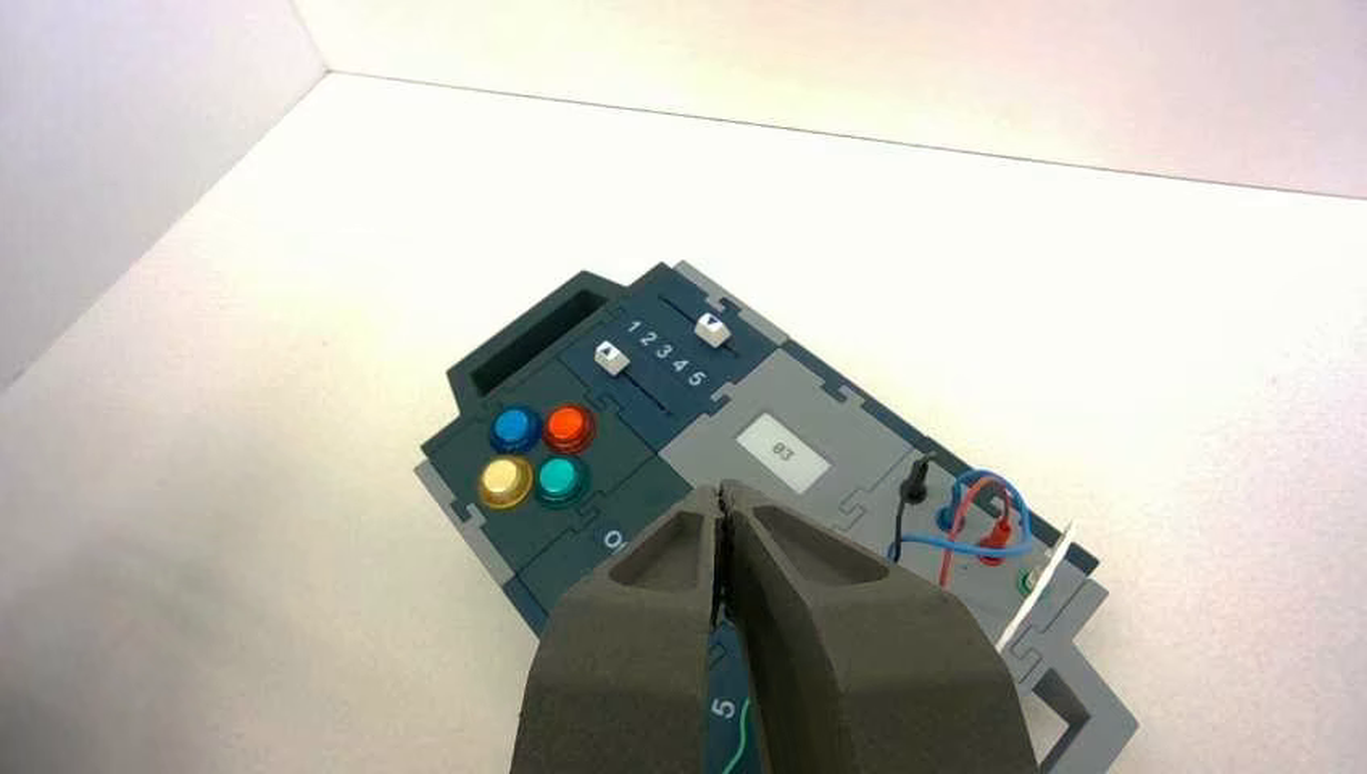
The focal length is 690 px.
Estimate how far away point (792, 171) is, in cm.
61.8
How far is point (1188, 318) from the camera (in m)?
0.468
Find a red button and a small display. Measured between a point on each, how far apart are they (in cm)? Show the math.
Red button: at (569, 426), depth ≈ 39.4 cm
Small display: at (782, 453), depth ≈ 37.3 cm
Offset in the image plane ≈ 12.0 cm
Depth offset = 39.4 − 37.3 = 2.1 cm
Distance = √(offset in the image plane² + depth offset²) = √(12.0² + 2.1²) = 12.2 cm
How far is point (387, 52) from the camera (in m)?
0.790
